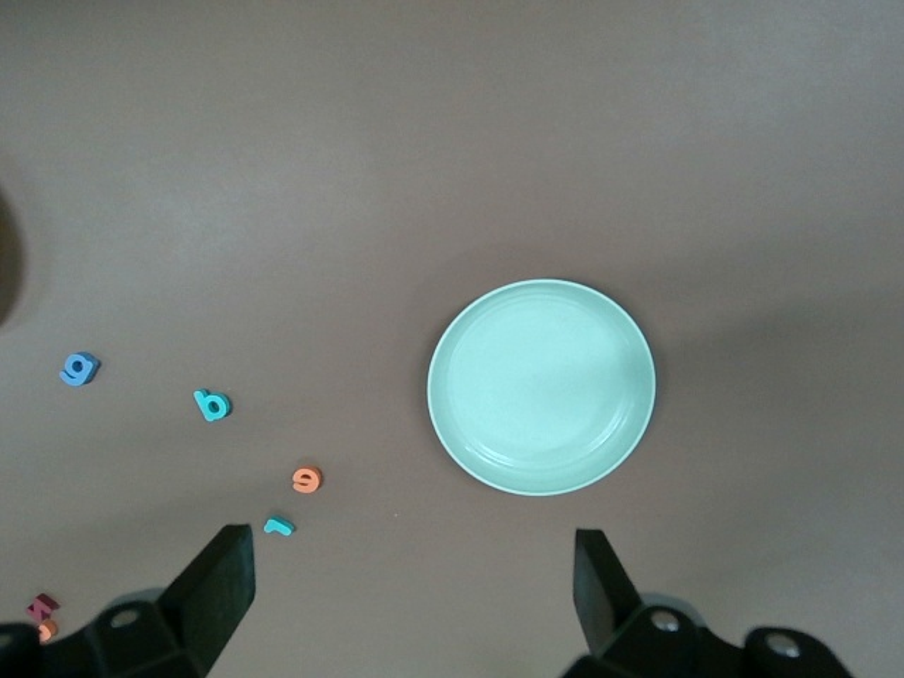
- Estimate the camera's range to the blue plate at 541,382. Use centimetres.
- I'd estimate 49.9 cm.
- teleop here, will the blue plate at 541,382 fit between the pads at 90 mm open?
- No.
